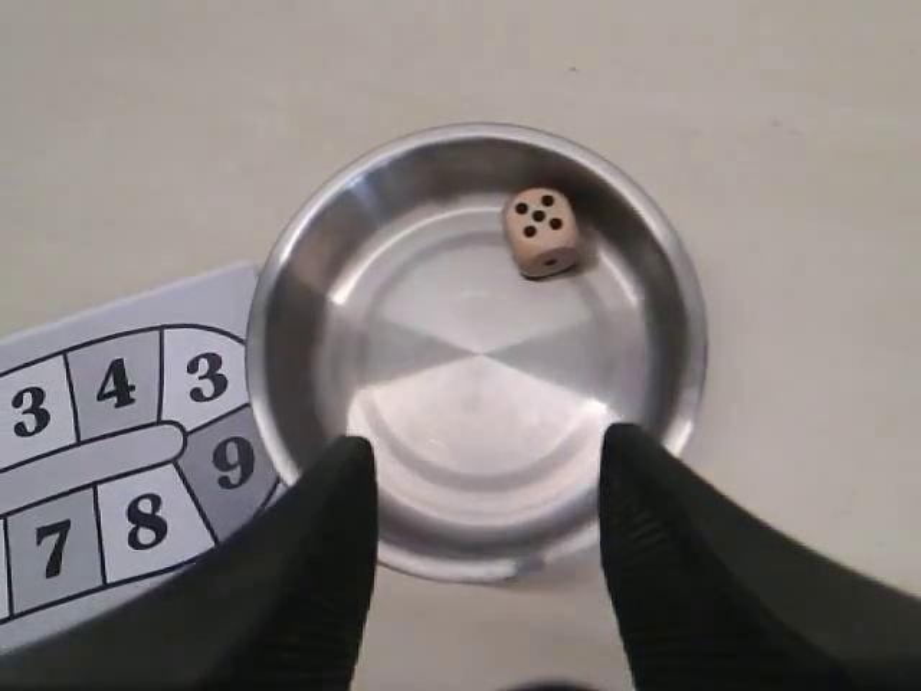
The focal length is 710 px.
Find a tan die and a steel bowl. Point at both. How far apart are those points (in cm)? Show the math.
Tan die: pixel (543, 232), depth: about 29.4 cm
Steel bowl: pixel (310, 275), depth: about 31.0 cm
Offset in the image plane: about 10.1 cm
Depth offset = 31.0 - 29.4 = 1.6 cm
Distance = sqrt(offset in the image plane^2 + depth offset^2) = sqrt(10.1^2 + 1.6^2) = 10.2 cm
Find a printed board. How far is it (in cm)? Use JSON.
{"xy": [87, 434], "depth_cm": 32.8}
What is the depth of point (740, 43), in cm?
34.2
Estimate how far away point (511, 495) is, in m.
0.29
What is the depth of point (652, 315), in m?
0.30
